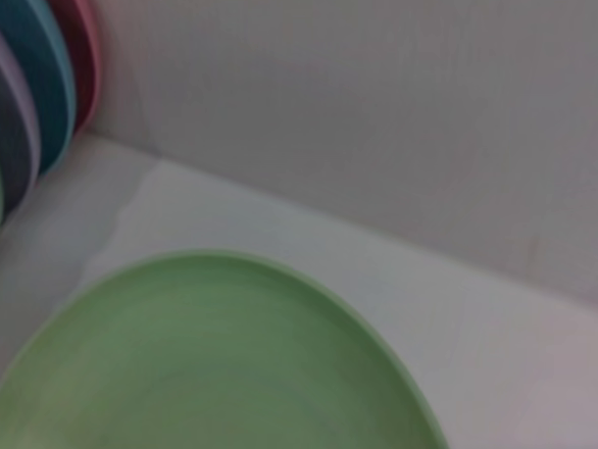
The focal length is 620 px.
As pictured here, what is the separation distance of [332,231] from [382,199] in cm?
4.0

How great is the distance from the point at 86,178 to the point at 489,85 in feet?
0.88

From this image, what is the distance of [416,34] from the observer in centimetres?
29.6

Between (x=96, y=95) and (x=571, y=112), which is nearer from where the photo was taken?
(x=571, y=112)

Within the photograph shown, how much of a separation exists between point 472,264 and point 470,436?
0.11m

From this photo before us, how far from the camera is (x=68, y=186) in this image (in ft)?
1.37

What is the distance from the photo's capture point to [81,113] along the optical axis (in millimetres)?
390

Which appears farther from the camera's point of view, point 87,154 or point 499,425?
point 87,154

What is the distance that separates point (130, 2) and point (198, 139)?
0.10m

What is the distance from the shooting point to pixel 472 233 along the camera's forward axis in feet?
1.23

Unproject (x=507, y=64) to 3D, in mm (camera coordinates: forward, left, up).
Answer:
(291, -97, 75)

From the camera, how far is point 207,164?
1.385 ft

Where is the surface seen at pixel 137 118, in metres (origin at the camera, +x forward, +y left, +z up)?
(0.416, 0.108, 0.071)

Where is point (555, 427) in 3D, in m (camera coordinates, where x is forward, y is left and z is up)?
(0.322, -0.132, -0.105)

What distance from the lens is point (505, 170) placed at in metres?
0.33

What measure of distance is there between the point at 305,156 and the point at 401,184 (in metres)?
0.06

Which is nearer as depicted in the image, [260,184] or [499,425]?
[499,425]

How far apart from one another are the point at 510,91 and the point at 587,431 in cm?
17.8

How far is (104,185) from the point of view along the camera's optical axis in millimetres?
420

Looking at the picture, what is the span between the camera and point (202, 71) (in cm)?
36.3

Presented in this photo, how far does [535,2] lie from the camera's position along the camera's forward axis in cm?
26.7
